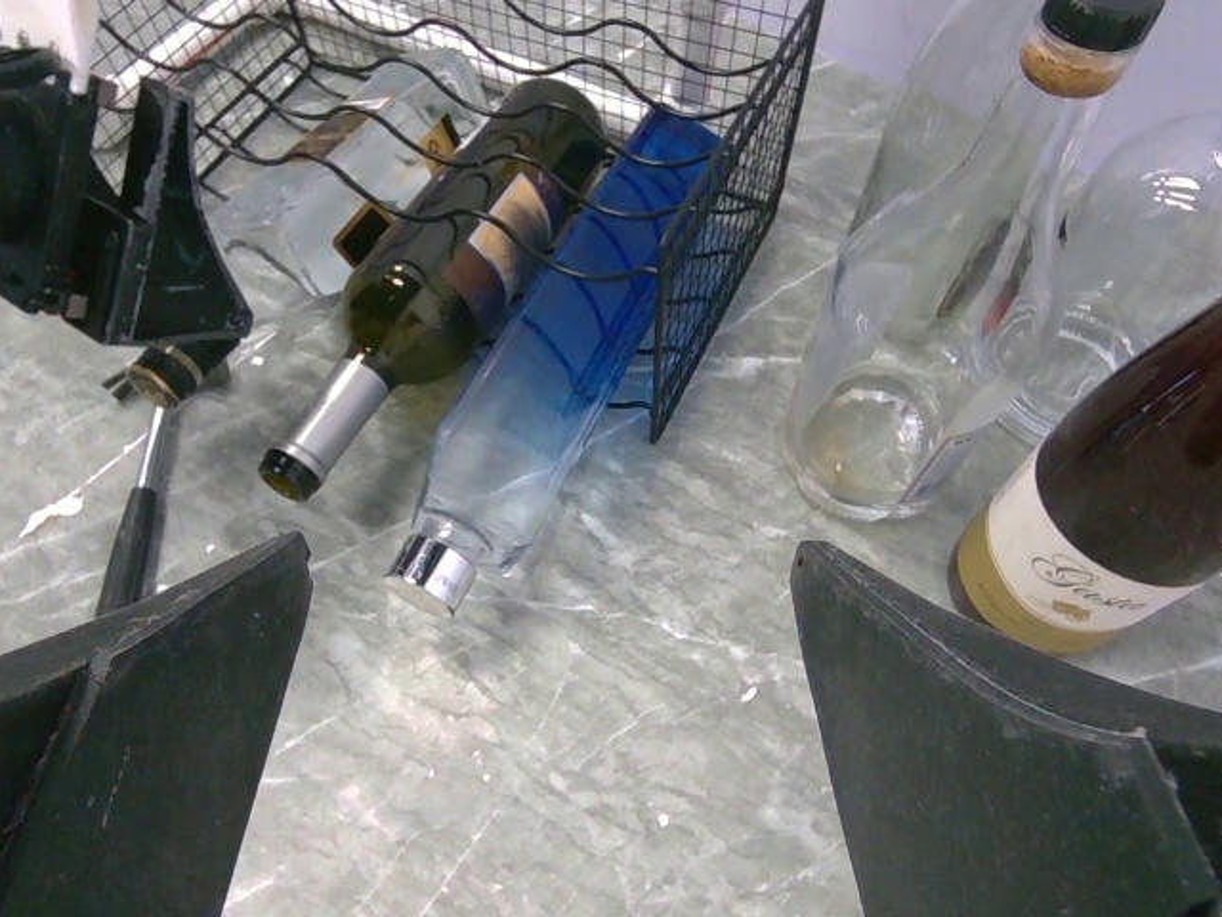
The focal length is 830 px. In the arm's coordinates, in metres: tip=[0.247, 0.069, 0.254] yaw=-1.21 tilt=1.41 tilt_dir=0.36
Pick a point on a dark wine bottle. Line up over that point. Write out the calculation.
Dark wine bottle: at (1219, 434)
Going straight down, the gripper lands at: (580, 786)
Error right in the picture ≈ 0.197 m
Error up in the picture ≈ 0.072 m
Picture right, in the arm's axes = (cos(yaw), sin(yaw)) = (cos(-1.21), sin(-1.21)) = (0.353, -0.936)
Picture up, in the arm's axes = (-sin(yaw), cos(yaw)) = (0.936, 0.353)
Move = error right * picture right + error up * picture up = 0.197 * (0.353, -0.936) + 0.072 * (0.936, 0.353) = (0.137, -0.159) m
New position = tip + move = (0.247, 0.069) + (0.137, -0.159) = (0.384, -0.090) m
Length of the move = sqrt(0.137^2 + (-0.159)^2) = 0.210 m
Lined up before moving (within 0.02 m)? 0.210 >= 0.02, so no
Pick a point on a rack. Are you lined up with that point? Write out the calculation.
Rack: at (707, 58)
Going straight down, the gripper lands at: (580, 786)
Error right in the picture ≈ 0.074 m
Error up in the picture ≈ 0.376 m
Picture right, in the arm's axes = (cos(yaw), sin(yaw)) = (cos(-1.21), sin(-1.21)) = (0.353, -0.936)
Picture up, in the arm's axes = (-sin(yaw), cos(yaw)) = (0.936, 0.353)
Move = error right * picture right + error up * picture up = 0.074 * (0.353, -0.936) + 0.376 * (0.936, 0.353) = (0.378, 0.063) m
New position = tip + move = (0.247, 0.069) + (0.378, 0.063) = (0.625, 0.132) m
Length of the move = sqrt(0.378^2 + 0.063^2) = 0.383 m
Lined up (within 0.02 m)? 0.383 >= 0.02, so no
